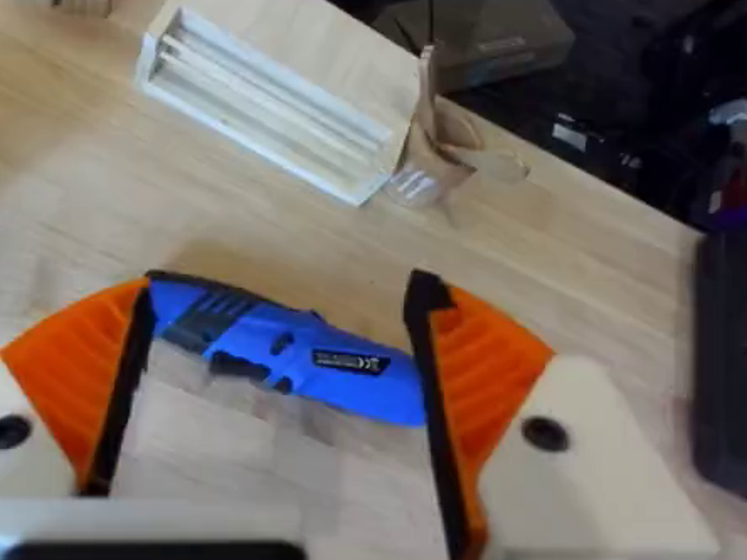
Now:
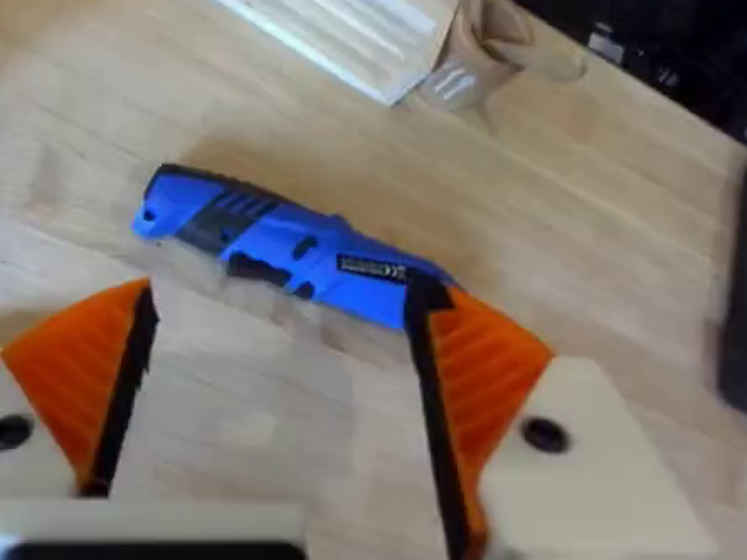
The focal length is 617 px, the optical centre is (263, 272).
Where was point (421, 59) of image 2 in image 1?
[383, 164]
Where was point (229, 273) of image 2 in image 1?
[213, 370]
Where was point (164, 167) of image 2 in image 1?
[150, 272]
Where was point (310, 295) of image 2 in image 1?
[289, 388]
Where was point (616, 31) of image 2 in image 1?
[577, 121]
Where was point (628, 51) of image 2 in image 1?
[590, 138]
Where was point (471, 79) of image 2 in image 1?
[431, 180]
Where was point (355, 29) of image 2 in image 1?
[322, 141]
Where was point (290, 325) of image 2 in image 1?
[272, 418]
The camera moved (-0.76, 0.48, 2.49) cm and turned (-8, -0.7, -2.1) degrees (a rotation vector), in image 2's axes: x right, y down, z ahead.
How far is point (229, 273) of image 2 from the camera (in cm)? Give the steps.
In image 1: (213, 370)
Lens distortion: small
With the camera's turn undone = (213, 370) rotated by (8, 0.7, 2.1) degrees = (219, 281)
Disparity in x = 219 - 229 = -10 px
Pixels from centre = 219 - 263 = -44 px
Depth = (focal length * move right - pixels from centre * move ahead) / disparity = (617 * (-0.76) - (-44) * 2.49) / (-10) = (-468.92 - (-109.56)) / (-10) = -359.36 / (-10) = 35.9 cm
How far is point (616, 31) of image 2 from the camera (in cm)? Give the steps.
In image 1: (577, 121)
Lens distortion: small
With the camera's turn undone = (577, 121) rotated by (8, 0.7, 2.1) degrees = (608, 37)
Disparity in x = 608 - 616 = -8 px, too small to triangulate
Depth ~ 154.9 cm
